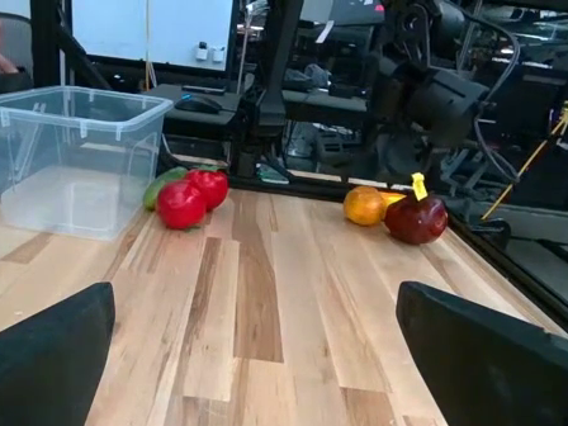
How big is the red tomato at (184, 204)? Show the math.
Physical size ≈ 6.6 cm
Endpoints: (156, 204), (206, 204)
Size in the image = 206 − 156 = 50 px
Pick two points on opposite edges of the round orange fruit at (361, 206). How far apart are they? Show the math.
Physical size ≈ 6.2 cm
Endpoints: (344, 206), (384, 206)
Size in the image = 384 − 344 = 40 px
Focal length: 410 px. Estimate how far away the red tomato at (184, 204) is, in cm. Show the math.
Distance from the camera = focal length × physical size ÷ size in the image = 410 × 6.6 ÷ 50 = 54.1 cm
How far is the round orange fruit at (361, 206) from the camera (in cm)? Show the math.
Distance from the camera = focal length × physical size ÷ size in the image = 410 × 6.2 ÷ 40 = 63.5 cm
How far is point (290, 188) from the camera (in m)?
0.762
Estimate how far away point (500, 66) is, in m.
2.048
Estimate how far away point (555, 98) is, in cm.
208.7
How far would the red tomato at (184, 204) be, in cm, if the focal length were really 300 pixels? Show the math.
Distance from the camera = focal length × physical size ÷ size in the image = 300 × 6.6 ÷ 50 = 39.6 cm
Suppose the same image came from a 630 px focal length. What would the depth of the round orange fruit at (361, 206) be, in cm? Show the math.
Distance from the camera = focal length × physical size ÷ size in the image = 630 × 6.2 ÷ 40 = 97.7 cm
